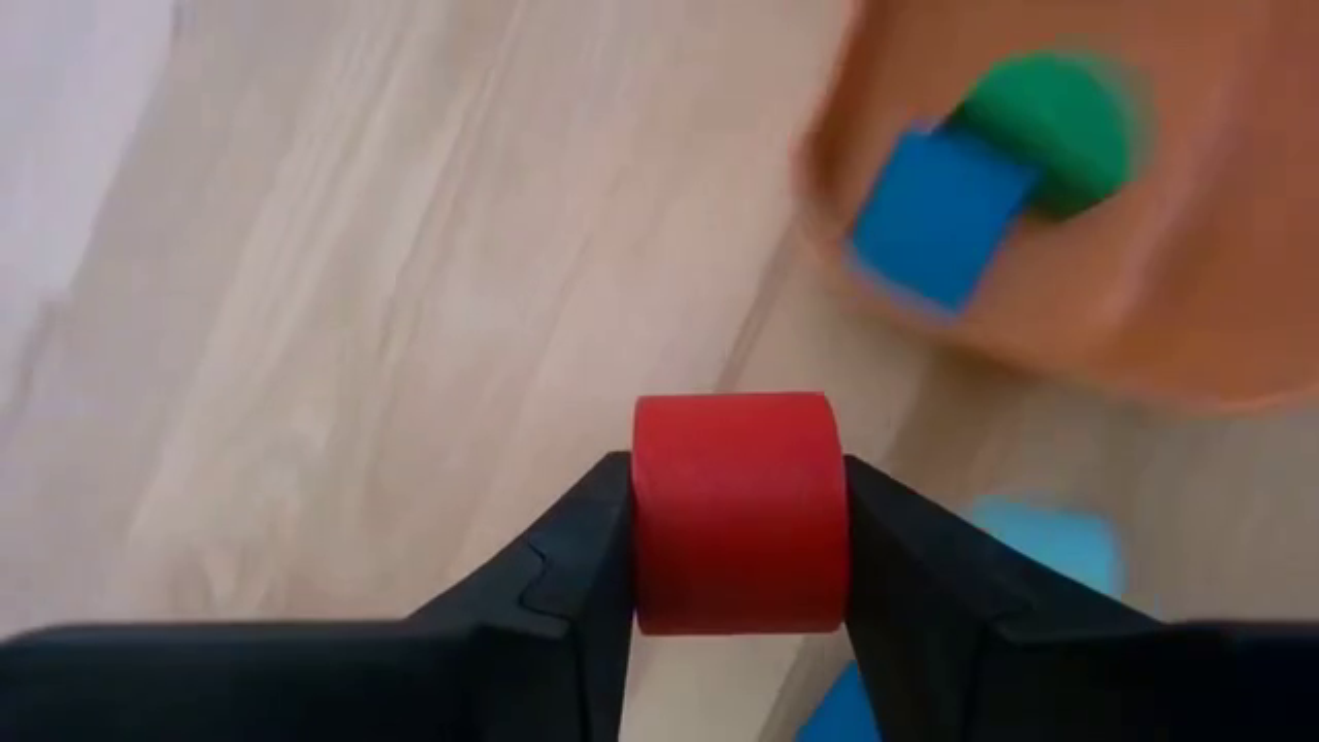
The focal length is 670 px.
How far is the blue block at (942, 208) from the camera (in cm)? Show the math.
Real size ≈ 3.9 cm
Edges: (899, 290), (978, 141)
Size in pixels = √((978 − 899)² + (290 − 141)²) = 169 px
Depth = focal length × real size / size in pixels = 670 × 3.9 / 169 = 15.5 cm
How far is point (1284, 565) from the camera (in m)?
0.17
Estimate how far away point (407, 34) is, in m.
0.19
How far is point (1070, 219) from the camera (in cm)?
16.9
